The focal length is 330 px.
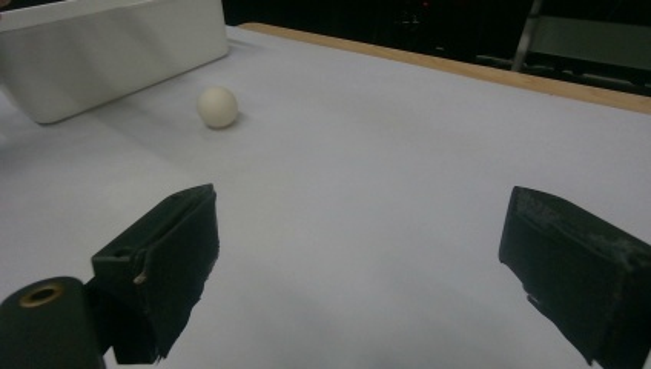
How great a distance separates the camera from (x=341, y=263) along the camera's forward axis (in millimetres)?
207

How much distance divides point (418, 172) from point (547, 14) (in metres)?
1.592

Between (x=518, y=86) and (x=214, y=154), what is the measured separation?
366 mm

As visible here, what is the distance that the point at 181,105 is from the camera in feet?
1.242

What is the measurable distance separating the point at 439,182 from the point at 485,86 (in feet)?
0.616

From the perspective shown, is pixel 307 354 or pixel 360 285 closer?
pixel 307 354

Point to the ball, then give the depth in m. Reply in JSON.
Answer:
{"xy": [215, 105], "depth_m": 0.315}

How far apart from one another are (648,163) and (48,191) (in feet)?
1.600

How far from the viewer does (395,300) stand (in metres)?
0.186

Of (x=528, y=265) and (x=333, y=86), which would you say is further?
(x=333, y=86)

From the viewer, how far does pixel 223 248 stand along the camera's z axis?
8.68 inches

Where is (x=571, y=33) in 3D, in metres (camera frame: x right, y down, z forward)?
(1.028, -0.631, 1.371)

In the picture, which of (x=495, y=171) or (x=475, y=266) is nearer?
(x=475, y=266)

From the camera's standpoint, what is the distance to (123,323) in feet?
0.203

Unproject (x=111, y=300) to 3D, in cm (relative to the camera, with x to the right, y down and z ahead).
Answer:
(-3.9, 2.1, 6.1)

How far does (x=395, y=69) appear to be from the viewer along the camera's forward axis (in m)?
0.426

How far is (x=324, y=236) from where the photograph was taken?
0.224 metres

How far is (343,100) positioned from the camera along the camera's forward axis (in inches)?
14.60
